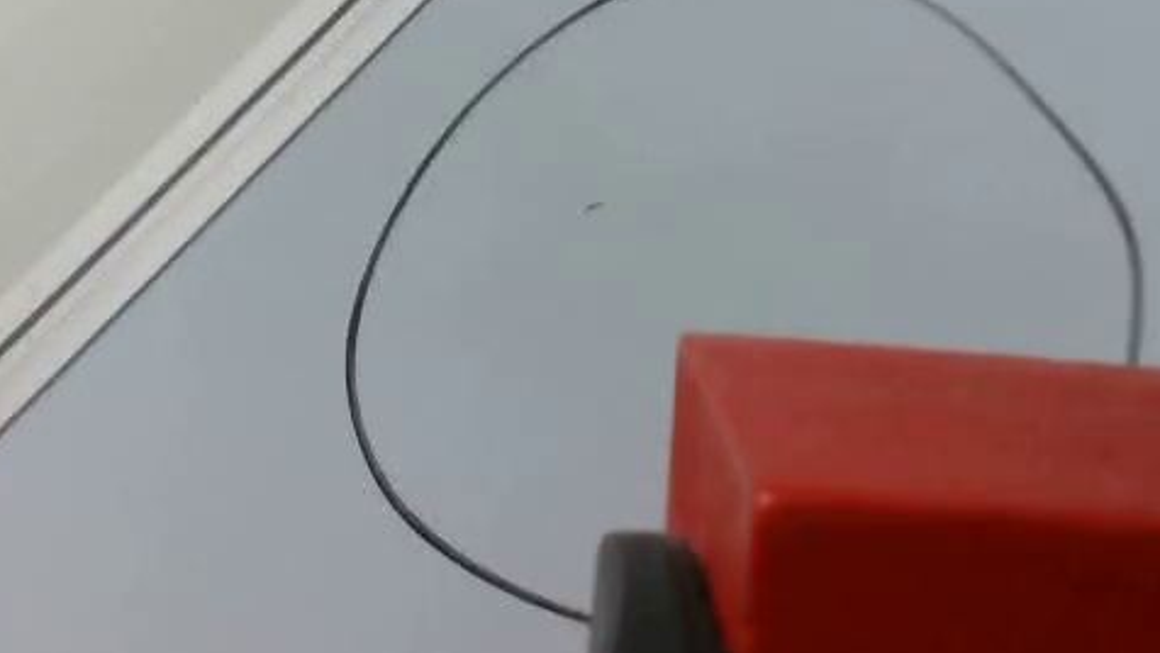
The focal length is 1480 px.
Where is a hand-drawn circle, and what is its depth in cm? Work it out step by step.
Location: (817, 30)
Opposite edges: (352, 419), (1041, 97)
Size in the image = √((1041 − 352)² + (419 − 97)²) = 761 px
Physical size ≈ 13.7 cm
Distance = focal length × physical size / size in the image = 1480 × 13.7 / 761 = 26.6 cm
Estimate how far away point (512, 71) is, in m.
0.273
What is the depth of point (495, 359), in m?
0.261
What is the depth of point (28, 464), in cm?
25.9
